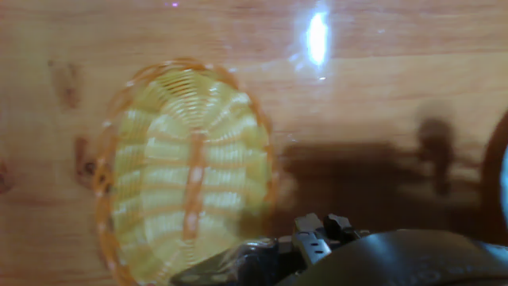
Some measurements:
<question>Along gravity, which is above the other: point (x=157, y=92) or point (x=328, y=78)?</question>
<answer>point (x=157, y=92)</answer>
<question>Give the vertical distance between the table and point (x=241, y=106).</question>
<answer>about 2.1 centimetres</answer>
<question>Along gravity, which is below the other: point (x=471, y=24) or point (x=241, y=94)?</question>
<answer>point (x=471, y=24)</answer>
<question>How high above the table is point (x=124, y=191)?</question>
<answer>about 1.5 centimetres</answer>
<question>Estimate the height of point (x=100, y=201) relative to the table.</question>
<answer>about 2.1 centimetres</answer>
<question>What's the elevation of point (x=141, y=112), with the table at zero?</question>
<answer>about 1.7 centimetres</answer>
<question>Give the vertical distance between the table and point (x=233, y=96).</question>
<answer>about 2.3 centimetres</answer>
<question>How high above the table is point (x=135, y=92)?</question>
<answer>about 2.5 centimetres</answer>
